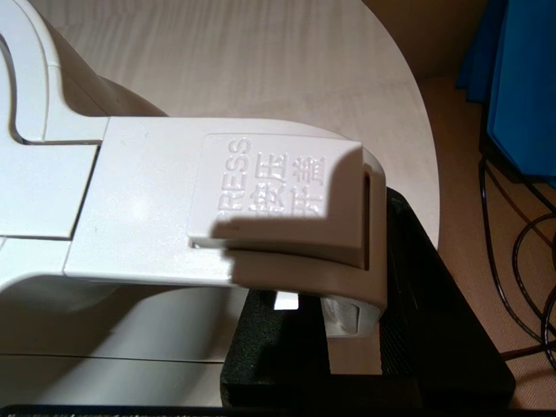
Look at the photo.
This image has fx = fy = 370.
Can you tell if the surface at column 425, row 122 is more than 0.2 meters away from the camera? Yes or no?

Yes

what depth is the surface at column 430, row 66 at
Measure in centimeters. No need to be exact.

62

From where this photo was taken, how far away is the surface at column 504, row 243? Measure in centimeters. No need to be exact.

49

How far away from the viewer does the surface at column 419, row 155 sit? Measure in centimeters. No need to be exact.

25

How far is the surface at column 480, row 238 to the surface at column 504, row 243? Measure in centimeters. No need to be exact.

3

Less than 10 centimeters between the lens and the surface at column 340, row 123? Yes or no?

No

